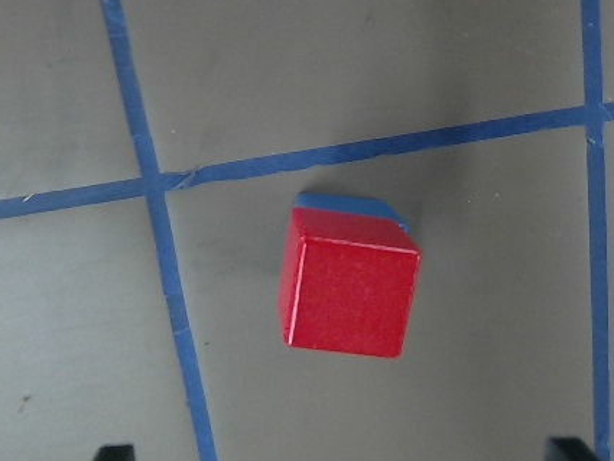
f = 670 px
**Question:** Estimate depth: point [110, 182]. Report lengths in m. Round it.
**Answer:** ~0.35 m

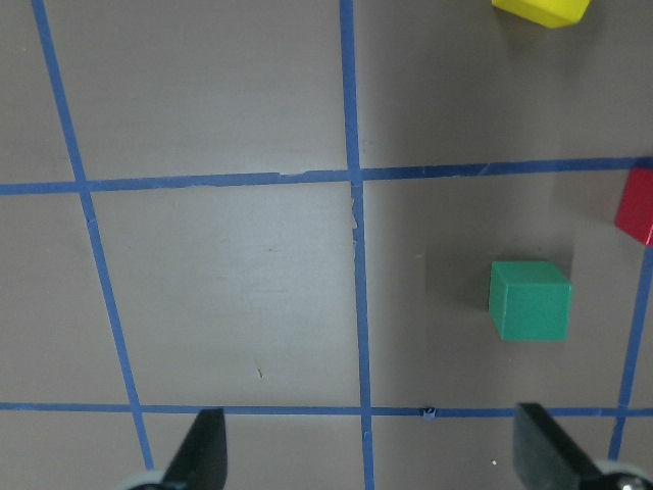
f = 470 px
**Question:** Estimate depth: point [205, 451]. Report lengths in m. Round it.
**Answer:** ~0.12 m

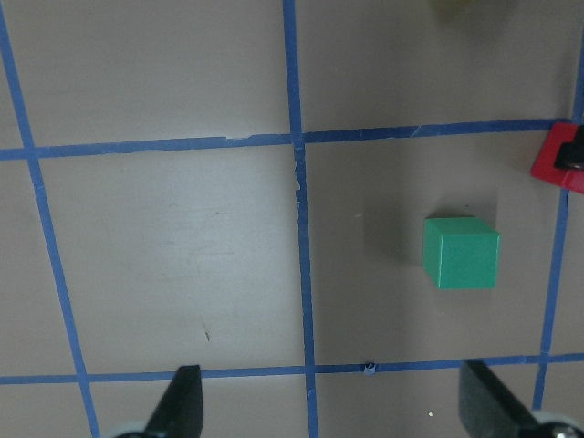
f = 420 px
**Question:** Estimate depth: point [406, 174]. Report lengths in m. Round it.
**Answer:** ~0.38 m

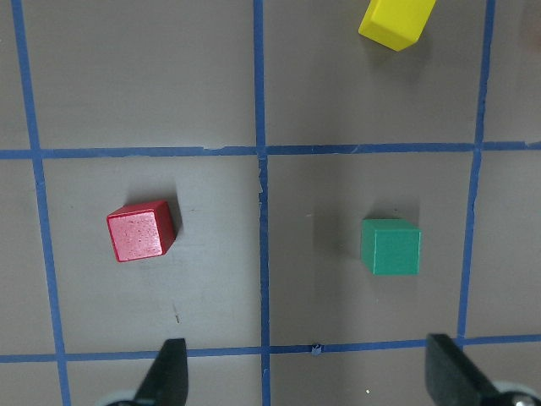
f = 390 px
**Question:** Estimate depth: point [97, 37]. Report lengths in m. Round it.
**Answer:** ~0.40 m

